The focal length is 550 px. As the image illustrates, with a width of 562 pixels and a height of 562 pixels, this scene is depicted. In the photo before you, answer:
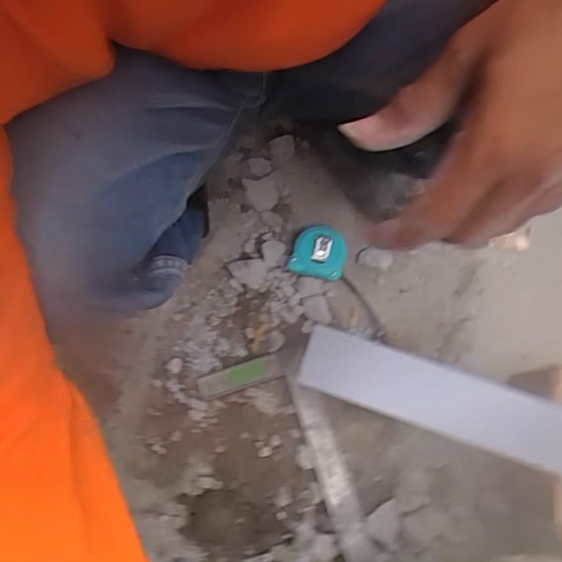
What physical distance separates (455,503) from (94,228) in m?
0.54

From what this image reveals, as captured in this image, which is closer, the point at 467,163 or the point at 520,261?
the point at 467,163

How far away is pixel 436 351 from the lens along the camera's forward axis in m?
0.69

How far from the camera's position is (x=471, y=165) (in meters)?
0.23

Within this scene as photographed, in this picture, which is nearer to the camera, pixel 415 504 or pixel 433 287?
pixel 415 504

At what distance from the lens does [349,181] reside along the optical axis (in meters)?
0.72

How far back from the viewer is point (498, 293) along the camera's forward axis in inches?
27.63

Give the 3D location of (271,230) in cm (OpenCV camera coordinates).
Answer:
(-1.3, -6.5, 71.1)

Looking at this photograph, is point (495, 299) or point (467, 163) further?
point (495, 299)

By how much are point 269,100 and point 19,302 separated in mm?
364

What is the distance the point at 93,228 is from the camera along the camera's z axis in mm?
304

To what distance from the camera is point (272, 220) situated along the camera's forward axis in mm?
718

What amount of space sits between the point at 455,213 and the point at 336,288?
1.471ft

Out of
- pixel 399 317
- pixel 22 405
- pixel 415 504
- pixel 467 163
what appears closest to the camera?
pixel 467 163

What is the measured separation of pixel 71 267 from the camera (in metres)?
0.29

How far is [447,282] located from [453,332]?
65 mm

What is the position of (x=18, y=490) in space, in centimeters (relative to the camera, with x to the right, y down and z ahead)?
(-13.5, 10.8, 28.4)

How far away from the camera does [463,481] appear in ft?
2.13

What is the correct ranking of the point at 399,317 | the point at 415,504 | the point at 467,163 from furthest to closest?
1. the point at 399,317
2. the point at 415,504
3. the point at 467,163

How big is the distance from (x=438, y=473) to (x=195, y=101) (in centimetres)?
49.7

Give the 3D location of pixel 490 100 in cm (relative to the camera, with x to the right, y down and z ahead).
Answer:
(8.6, -7.4, 22.5)

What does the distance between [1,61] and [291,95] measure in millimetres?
345

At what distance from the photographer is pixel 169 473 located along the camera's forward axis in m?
0.65
